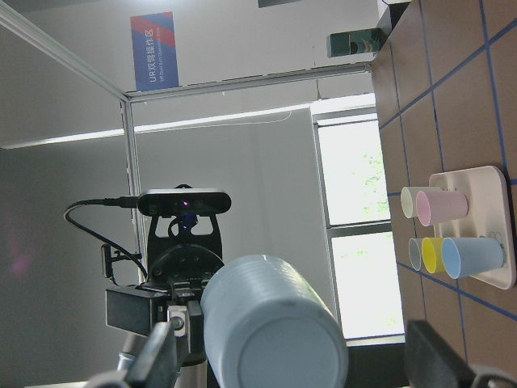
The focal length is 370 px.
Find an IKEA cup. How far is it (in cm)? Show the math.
Pixel: (469, 256)
Edges: (473, 238), (473, 274)
Size in the image = 274 − 238 = 36 px
Real size ≈ 6.9 cm
Depth = focal length × real size / size in the image = 370 × 6.9 / 36 = 70.9 cm
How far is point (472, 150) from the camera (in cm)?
72.2
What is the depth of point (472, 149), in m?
0.722
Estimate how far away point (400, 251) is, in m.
1.287
